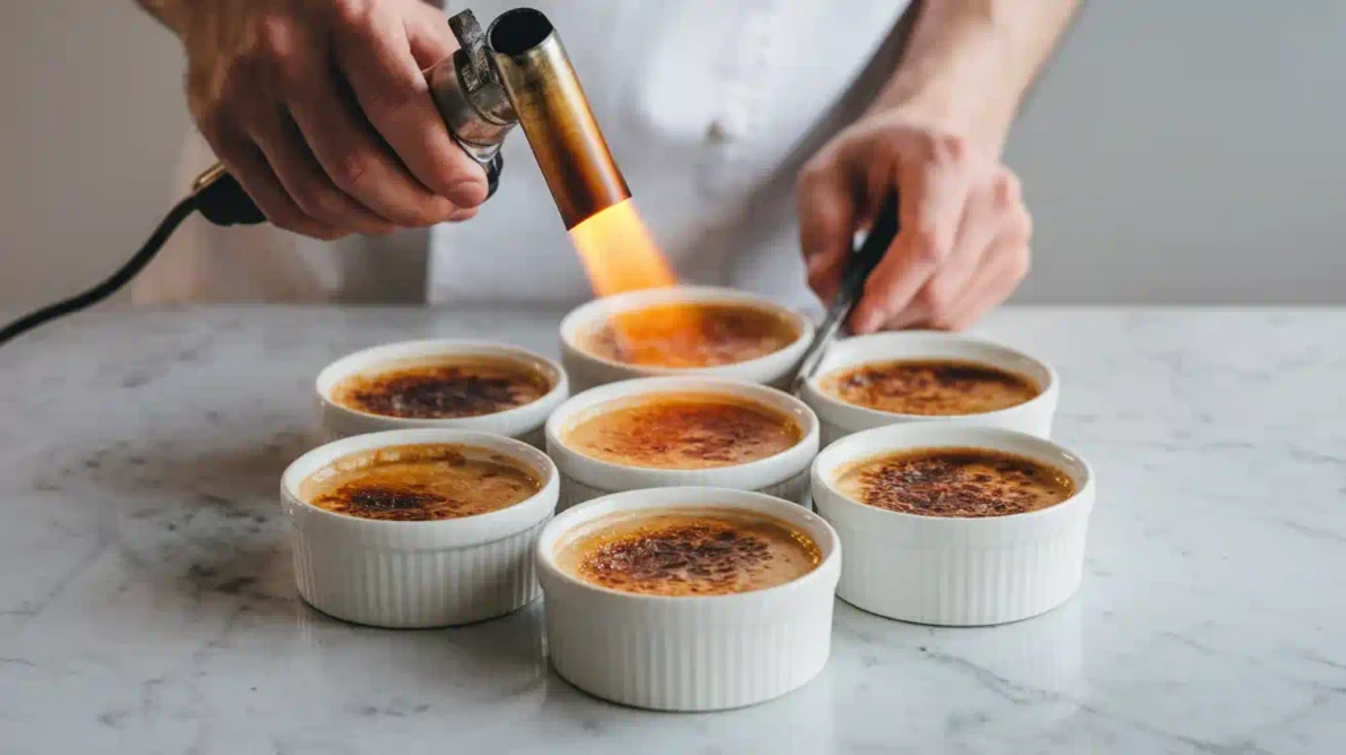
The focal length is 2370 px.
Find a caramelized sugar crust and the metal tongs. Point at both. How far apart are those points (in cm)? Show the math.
Caramelized sugar crust: pixel (689, 554), depth ~ 71.8 cm
Metal tongs: pixel (849, 288), depth ~ 93.3 cm
Offset in the image plane ~ 10.9 cm
Depth offset = 93.3 - 71.8 = 21.5 cm
Total distance = sqrt(offset in the image plane**2 + depth offset**2) = sqrt(10.9**2 + 21.5**2) = 24.1 cm
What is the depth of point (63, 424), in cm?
89.8
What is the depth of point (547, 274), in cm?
105.4
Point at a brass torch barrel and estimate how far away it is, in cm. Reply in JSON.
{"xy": [554, 116], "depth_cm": 71.2}
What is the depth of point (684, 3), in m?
0.988
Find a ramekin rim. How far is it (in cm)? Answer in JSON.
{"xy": [681, 489], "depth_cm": 74.7}
